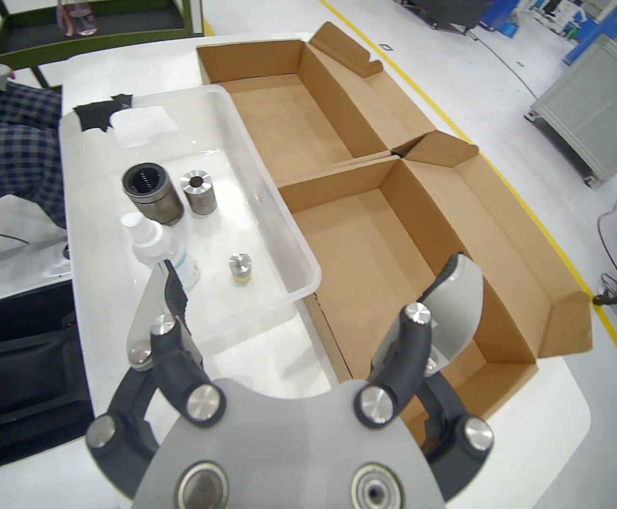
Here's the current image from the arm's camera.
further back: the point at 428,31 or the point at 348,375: point at 428,31
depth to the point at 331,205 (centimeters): 36.7
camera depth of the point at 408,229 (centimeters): 36.5
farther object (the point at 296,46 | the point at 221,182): point at 296,46
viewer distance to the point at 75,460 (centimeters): 35.6
